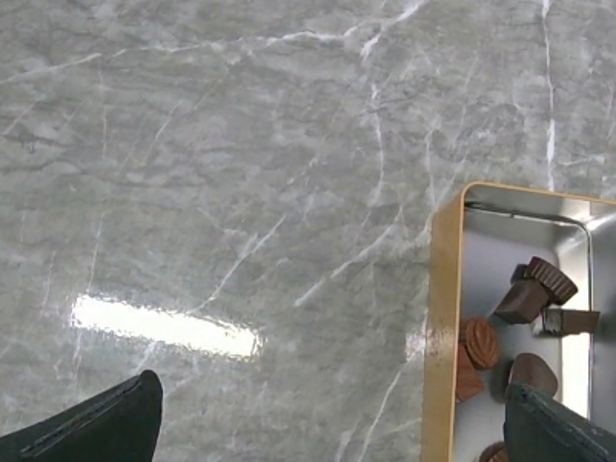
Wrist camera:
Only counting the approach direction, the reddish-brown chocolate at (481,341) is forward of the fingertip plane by 15.1cm.
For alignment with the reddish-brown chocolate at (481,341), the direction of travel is right.
